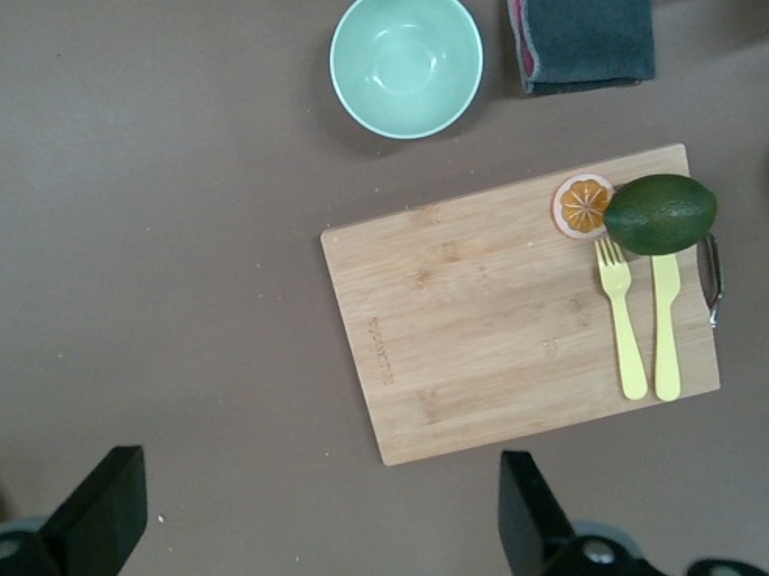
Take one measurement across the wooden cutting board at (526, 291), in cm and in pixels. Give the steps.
True size ≈ 23.5 cm
Edges: (501, 188), (560, 425)
Size in the image = √((560 − 501)² + (425 − 188)²) = 244 px
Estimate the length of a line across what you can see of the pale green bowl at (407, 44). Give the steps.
True size ≈ 12.0 cm
Edges: (330, 59), (481, 59)
Size in the image = 481 − 330 = 151 px
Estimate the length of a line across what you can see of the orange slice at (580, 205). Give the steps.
True size ≈ 5.7 cm
Edges: (574, 236), (588, 172)
Size in the image = √((588 − 574)² + (236 − 172)²) = 66 px
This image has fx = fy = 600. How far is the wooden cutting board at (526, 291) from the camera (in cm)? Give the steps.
Distance from the camera = focal length × true size ÷ size in the image = 600 × 23.5 ÷ 244 = 57.8 cm
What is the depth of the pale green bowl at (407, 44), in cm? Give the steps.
Distance from the camera = focal length × true size ÷ size in the image = 600 × 12.0 ÷ 151 = 47.7 cm
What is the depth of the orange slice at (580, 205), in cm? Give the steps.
Distance from the camera = focal length × true size ÷ size in the image = 600 × 5.7 ÷ 66 = 51.8 cm
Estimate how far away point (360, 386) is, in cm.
58.3
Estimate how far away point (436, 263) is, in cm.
54.5
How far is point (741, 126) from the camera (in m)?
0.530
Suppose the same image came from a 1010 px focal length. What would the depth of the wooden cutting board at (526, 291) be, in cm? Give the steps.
Distance from the camera = focal length × true size ÷ size in the image = 1010 × 23.5 ÷ 244 = 97.3 cm
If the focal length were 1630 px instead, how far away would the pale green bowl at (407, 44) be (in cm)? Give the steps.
Distance from the camera = focal length × true size ÷ size in the image = 1630 × 12.0 ÷ 151 = 129.5 cm
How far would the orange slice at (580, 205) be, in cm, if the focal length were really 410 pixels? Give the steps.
Distance from the camera = focal length × true size ÷ size in the image = 410 × 5.7 ÷ 66 = 35.4 cm
